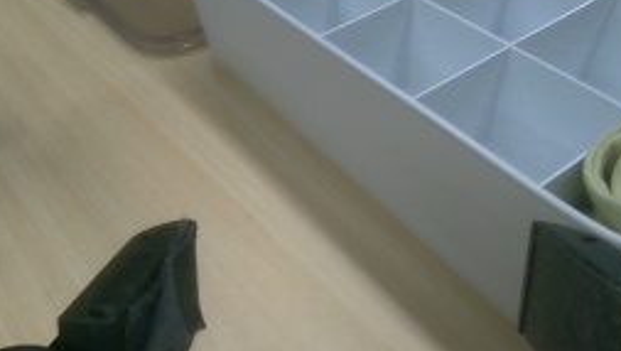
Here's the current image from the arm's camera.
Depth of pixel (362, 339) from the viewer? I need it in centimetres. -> roughly 20.7 cm
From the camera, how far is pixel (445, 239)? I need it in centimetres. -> roughly 21.3 cm
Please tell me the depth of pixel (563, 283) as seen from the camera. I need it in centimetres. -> roughly 8.7 cm
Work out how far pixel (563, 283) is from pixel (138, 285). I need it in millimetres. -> roughly 67 mm
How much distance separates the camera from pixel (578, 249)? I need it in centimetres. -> roughly 8.5 cm
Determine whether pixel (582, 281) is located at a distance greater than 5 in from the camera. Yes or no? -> no
